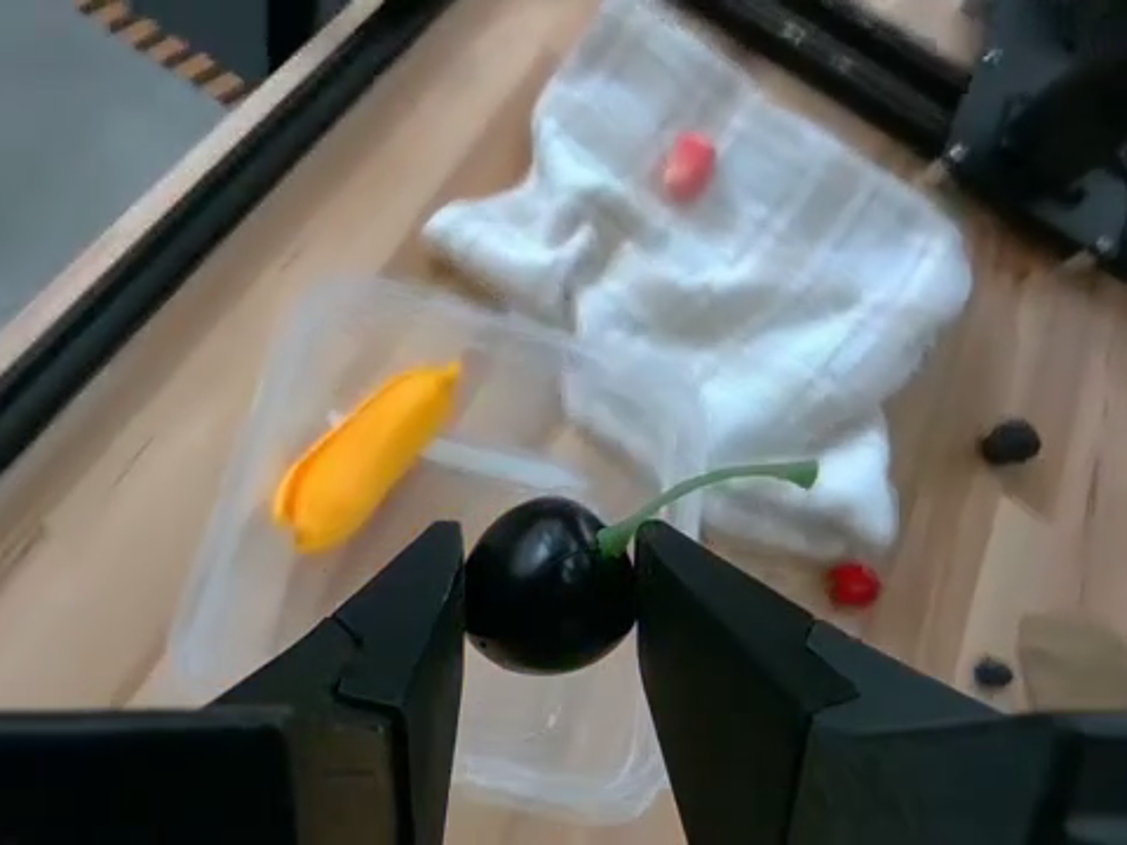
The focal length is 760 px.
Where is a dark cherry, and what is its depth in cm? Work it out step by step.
Pixel: (550, 590)
Endpoints: (550, 498), (550, 674)
Span in pixels = 674 − 498 = 176 px
Actual span ≈ 2.4 cm
Distance from the camera = focal length × actual span ÷ span in pixels = 760 × 2.4 ÷ 176 = 10.4 cm
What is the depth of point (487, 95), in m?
0.432
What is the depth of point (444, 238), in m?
0.373
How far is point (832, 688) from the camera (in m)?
0.062
